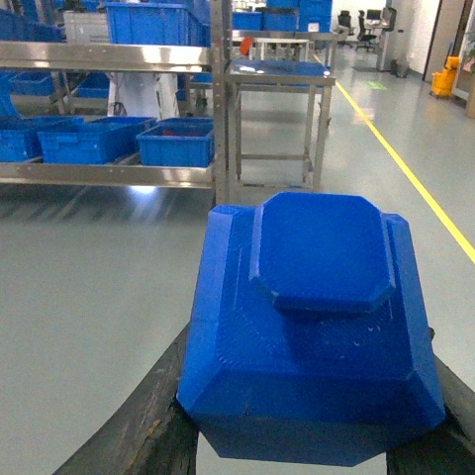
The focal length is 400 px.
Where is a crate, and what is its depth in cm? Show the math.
Pixel: (179, 142)
Opposite edges: (139, 142), (213, 142)
Size in the image = 213 - 139 = 74 px
Actual size ≈ 35.9 cm
Depth = focal length * actual size / size in the image = 400 * 35.9 / 74 = 194.1 cm
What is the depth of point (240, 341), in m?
0.065
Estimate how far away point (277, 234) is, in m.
0.066
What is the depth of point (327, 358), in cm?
6.4
